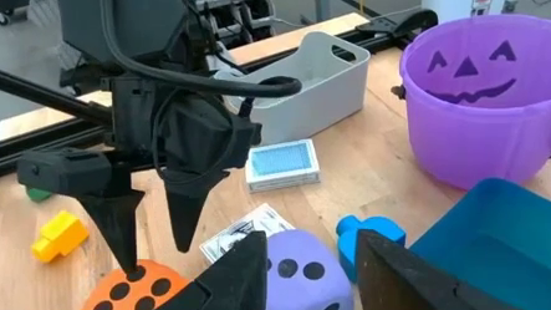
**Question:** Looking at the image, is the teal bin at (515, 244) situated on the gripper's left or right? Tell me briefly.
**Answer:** It's right for the teal bin.

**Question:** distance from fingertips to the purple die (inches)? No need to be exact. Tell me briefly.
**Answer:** Something like 8 inches.

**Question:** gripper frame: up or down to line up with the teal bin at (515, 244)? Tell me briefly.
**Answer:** Go down.

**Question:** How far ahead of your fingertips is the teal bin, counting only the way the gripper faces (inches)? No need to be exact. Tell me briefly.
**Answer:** 10 inches ahead.

